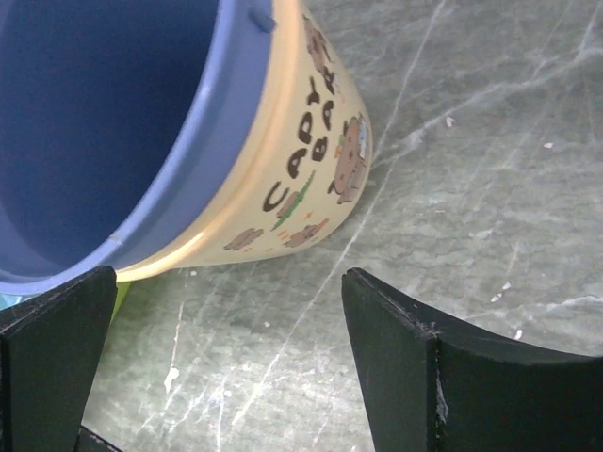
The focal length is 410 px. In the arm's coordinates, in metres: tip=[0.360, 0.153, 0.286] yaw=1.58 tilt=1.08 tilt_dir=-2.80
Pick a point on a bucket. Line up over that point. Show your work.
Bucket: at (143, 137)
Going straight down, the gripper lands at: (393, 273)
Error right in the image ≈ -0.177 m
Error up in the image ≈ 0.121 m
Image right, in the arm's axes = (cos(yaw), sin(yaw)) = (cos(1.58), sin(1.58)) = (-0.009, 1.000)
Image up, in the arm's axes = (-sin(yaw), cos(yaw)) = (-1.000, -0.009)
Move = error right × image right + error up × image up = -0.177 × (-0.009, 1.000) + 0.121 × (-1.000, -0.009) = (-0.119, -0.178) m
Goal = tip + move = (0.360, 0.153) + (-0.119, -0.178) = (0.241, -0.025) m
Length of the move = √((-0.119)² + (-0.178)²) = 0.214 m
Lined up before moving (within 0.02 m)? 0.214 ≥ 0.02, so no
